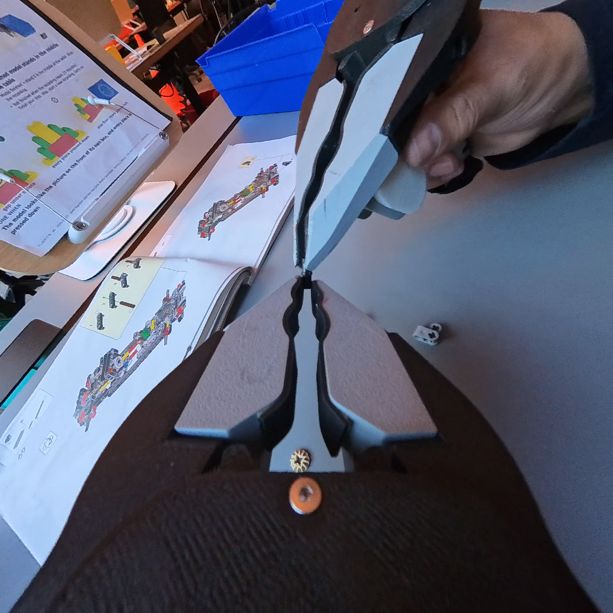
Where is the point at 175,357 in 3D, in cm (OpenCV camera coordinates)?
(-11.3, 4.4, 23.3)

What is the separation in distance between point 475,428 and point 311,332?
0.520ft

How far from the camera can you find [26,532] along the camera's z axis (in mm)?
213

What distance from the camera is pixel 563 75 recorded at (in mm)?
135

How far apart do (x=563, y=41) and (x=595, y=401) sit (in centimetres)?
17.8

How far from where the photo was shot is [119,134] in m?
0.380

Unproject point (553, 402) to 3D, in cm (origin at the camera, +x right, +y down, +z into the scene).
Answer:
(13.1, 5.1, 14.2)

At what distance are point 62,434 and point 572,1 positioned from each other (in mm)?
462

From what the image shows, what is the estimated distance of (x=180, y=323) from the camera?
0.252m

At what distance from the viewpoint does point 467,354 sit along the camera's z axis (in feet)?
0.556

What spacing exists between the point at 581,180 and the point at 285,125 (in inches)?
15.84

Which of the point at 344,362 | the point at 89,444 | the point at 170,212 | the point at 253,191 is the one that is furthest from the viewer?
the point at 170,212

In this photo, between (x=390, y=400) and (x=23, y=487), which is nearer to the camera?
(x=390, y=400)

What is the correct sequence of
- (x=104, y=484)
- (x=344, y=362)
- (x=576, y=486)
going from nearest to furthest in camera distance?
(x=104, y=484), (x=344, y=362), (x=576, y=486)

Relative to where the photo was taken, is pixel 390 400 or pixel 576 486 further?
pixel 576 486

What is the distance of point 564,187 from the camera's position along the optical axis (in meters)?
0.206

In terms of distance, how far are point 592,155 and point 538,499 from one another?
0.839 feet

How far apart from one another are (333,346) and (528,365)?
0.137m

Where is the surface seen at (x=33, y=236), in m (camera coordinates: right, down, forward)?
(-0.307, -0.079, 0.305)

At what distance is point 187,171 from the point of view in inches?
19.59

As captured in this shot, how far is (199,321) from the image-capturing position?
9.43 inches

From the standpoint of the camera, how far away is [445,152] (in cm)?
13.6

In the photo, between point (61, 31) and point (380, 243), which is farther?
point (61, 31)
